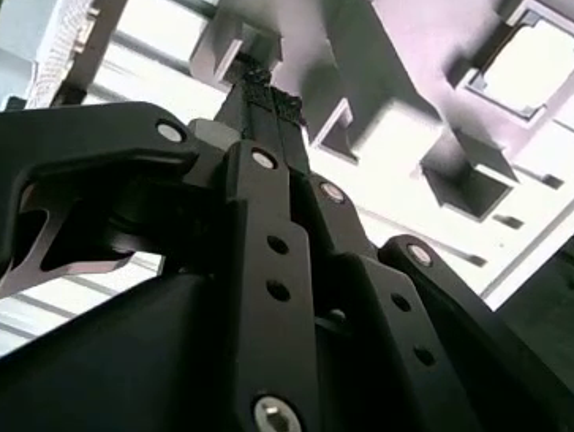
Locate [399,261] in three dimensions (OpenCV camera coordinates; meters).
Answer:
(0.020, 0.008, 0.120)

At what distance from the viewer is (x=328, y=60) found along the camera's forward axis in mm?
377

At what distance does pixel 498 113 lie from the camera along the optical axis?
1.338 ft

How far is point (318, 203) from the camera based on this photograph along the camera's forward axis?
121 mm

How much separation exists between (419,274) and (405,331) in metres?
0.028

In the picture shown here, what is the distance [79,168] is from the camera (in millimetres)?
92

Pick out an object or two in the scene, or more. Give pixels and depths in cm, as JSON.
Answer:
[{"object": "cpu", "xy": [532, 65], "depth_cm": 37.2}]

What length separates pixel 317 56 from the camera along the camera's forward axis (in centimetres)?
37.5

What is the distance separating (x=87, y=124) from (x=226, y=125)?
0.139 ft

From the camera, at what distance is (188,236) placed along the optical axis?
11.2 centimetres

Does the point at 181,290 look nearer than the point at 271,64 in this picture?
Yes

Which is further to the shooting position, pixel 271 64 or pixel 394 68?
pixel 271 64

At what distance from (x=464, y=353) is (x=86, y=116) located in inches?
2.91

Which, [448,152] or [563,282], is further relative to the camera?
[563,282]

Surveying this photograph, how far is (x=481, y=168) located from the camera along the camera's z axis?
0.384 metres

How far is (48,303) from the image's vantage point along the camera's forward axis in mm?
488

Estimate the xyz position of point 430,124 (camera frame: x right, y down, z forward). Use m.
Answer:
(0.055, -0.036, 0.248)

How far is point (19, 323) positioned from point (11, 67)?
13.74 inches
